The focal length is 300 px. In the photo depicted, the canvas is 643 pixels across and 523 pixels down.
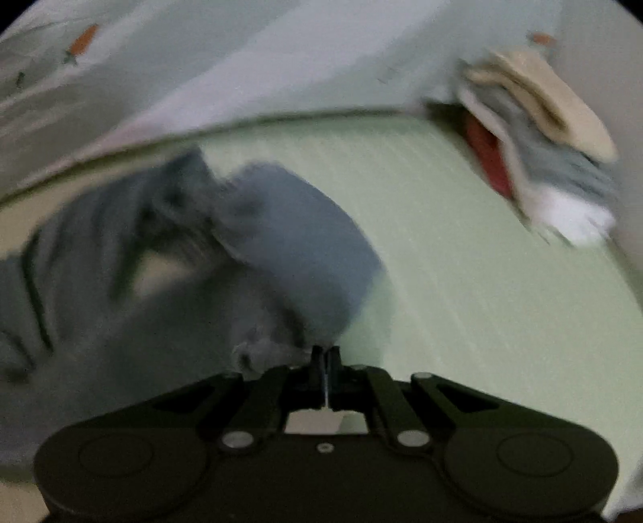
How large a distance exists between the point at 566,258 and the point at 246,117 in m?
0.493

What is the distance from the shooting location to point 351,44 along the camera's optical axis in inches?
12.49

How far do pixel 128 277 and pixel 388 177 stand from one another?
316mm

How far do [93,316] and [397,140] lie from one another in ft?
1.532

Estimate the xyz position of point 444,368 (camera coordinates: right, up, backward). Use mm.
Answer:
(90, -70, -211)

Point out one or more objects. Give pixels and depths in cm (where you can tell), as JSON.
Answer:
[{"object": "light sheet", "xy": [241, 64], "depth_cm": 31.8}, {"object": "blue cloth", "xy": [297, 250]}]

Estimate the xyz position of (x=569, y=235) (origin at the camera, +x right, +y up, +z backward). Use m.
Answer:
(0.330, 0.058, -0.308)

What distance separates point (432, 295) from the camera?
254mm

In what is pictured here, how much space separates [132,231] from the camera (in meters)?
0.240

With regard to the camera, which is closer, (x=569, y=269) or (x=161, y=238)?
(x=161, y=238)

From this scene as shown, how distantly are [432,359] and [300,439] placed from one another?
0.607 feet

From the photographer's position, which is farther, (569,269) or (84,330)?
(569,269)

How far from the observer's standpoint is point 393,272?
10.48 inches

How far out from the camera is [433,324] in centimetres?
23.5

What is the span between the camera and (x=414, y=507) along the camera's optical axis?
0.119ft

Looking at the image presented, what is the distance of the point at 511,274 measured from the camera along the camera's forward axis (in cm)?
28.2

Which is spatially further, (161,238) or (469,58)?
(469,58)

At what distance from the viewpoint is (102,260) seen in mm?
227
